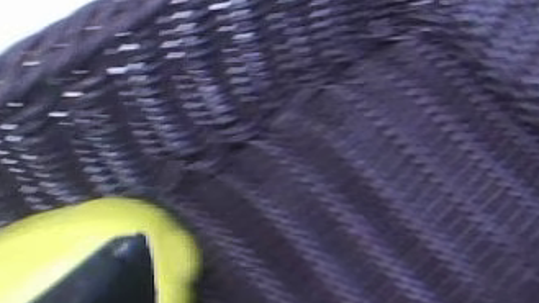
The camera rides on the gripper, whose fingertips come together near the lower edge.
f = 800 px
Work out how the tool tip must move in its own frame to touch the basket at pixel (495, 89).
Right by 57 millimetres, down by 65 millimetres, forward by 257 millimetres.
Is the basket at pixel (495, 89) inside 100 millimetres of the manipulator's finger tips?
No.
